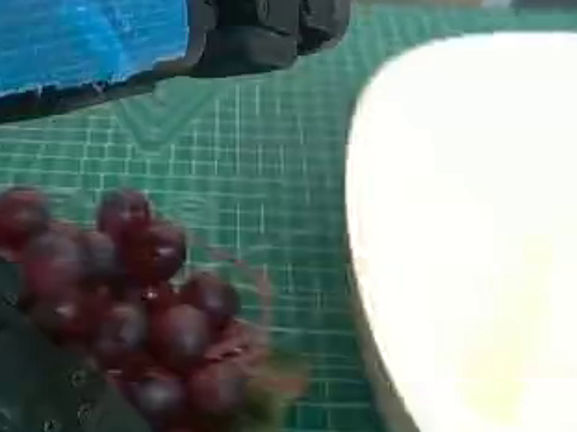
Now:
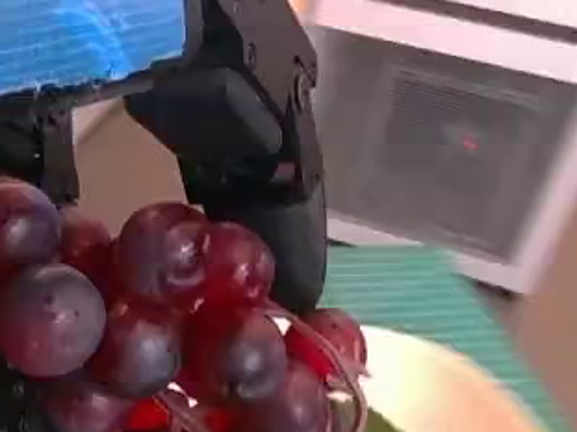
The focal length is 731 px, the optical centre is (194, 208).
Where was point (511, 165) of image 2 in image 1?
out of view
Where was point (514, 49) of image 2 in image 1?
out of view
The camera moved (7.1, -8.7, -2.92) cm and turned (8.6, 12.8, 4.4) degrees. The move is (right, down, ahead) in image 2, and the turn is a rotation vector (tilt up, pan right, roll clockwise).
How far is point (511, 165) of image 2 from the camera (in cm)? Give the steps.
Same point in image 1: out of view, so can't triangulate
Estimated depth ≈ 148.5 cm
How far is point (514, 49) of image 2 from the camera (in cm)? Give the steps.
Same point in image 1: out of view, so can't triangulate
Estimated depth ≈ 117.8 cm
